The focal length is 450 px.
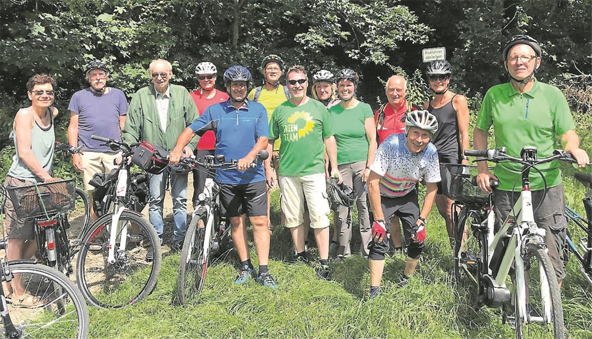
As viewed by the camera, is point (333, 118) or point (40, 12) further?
point (40, 12)

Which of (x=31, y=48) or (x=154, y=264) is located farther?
(x=31, y=48)

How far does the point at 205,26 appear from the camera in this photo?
12688 millimetres

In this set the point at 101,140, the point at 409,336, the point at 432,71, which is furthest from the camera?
the point at 432,71

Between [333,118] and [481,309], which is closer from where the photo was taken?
[481,309]

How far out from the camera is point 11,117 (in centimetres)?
962

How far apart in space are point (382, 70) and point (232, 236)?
1268cm

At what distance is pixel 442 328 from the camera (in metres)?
3.38

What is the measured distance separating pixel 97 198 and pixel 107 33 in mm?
6077

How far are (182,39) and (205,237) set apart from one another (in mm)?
9522

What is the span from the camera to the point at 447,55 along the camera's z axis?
16484 millimetres

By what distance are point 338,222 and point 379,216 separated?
150 cm

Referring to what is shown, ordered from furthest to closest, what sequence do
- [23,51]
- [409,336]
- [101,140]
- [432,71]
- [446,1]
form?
[446,1], [23,51], [432,71], [101,140], [409,336]

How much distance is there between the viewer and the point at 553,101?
3117 mm

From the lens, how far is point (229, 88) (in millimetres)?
4129

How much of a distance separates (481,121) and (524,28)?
12768 mm

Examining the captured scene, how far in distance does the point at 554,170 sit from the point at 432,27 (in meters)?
14.0

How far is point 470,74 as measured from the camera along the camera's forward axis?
1484 centimetres

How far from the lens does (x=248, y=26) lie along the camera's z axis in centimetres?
1314

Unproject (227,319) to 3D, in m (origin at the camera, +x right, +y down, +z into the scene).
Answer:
(-0.54, 1.18, 3.56)

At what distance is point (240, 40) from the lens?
1327cm

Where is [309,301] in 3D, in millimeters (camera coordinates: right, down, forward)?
(114, 1108, 3801)

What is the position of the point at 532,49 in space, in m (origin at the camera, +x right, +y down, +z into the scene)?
(1.62, -0.82, 3.10)
